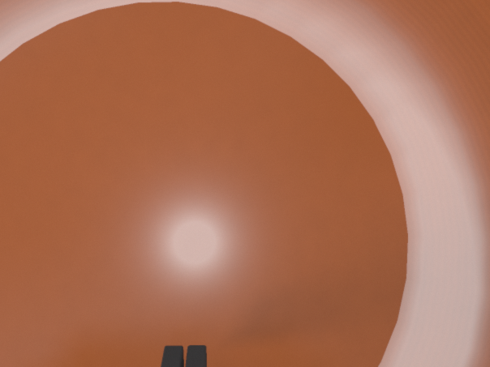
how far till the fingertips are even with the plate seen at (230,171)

33 mm

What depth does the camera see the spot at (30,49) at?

133 mm

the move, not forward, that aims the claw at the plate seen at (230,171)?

12 mm right, 41 mm up

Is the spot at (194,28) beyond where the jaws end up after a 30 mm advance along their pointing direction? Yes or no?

Yes

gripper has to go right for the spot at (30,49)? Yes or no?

No

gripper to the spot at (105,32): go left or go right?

Left

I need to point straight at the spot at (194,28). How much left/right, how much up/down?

1 mm right, 82 mm up

